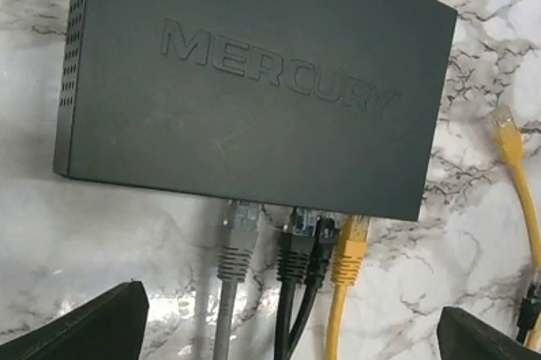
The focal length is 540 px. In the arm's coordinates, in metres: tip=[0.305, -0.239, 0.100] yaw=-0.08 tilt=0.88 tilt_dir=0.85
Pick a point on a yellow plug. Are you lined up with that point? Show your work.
Yellow plug: at (349, 247)
Going straight down, the gripper lands at: (172, 266)
Error right in the picture ≈ 0.078 m
Error up in the picture ≈ 0.002 m
Picture right, in the arm's axes = (cos(yaw), sin(yaw)) = (cos(-0.08), sin(-0.08)) = (0.997, -0.080)
Picture up, in the arm's axes = (-sin(yaw), cos(yaw)) = (0.080, 0.997)
Move = error right × picture right + error up × picture up = 0.078 × (0.997, -0.080) + 0.002 × (0.080, 0.997) = (0.078, -0.004) m
Goal = tip + move = (0.305, -0.239) + (0.078, -0.004) = (0.383, -0.243) m
Length of the move = √(0.078² + (-0.004)²) = 0.078 m
Lined up (within 0.02 m)? 0.078 ≥ 0.02, so no
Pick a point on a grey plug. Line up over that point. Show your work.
Grey plug: at (237, 225)
Going straight down, the gripper lands at: (172, 266)
Error right in the picture ≈ 0.021 m
Error up in the picture ≈ 0.017 m
Picture right, in the arm's axes = (cos(yaw), sin(yaw)) = (cos(-0.08), sin(-0.08)) = (0.997, -0.080)
Picture up, in the arm's axes = (-sin(yaw), cos(yaw)) = (0.080, 0.997)
Move = error right × picture right + error up × picture up = 0.021 × (0.997, -0.080) + 0.017 × (0.080, 0.997) = (0.022, 0.015) m
Goal = tip + move = (0.305, -0.239) + (0.022, 0.015) = (0.327, -0.224) m
Length of the move = √(0.022² + 0.015²) = 0.027 m
Lined up already (within 0.02 m)? 0.027 ≥ 0.02, so no
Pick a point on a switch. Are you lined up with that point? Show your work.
Switch: at (241, 57)
Going straight down, the gripper lands at: (172, 266)
Error right in the picture ≈ 0.019 m
Error up in the picture ≈ 0.079 m
Picture right, in the arm's axes = (cos(yaw), sin(yaw)) = (cos(-0.08), sin(-0.08)) = (0.997, -0.080)
Picture up, in the arm's axes = (-sin(yaw), cos(yaw)) = (0.080, 0.997)
Move = error right × picture right + error up × picture up = 0.019 × (0.997, -0.080) + 0.079 × (0.080, 0.997) = (0.025, 0.077) m
Goal = tip + move = (0.305, -0.239) + (0.025, 0.077) = (0.330, -0.162) m
Length of the move = √(0.025² + 0.077²) = 0.081 m
Lined up (within 0.02 m)? 0.081 ≥ 0.02, so no
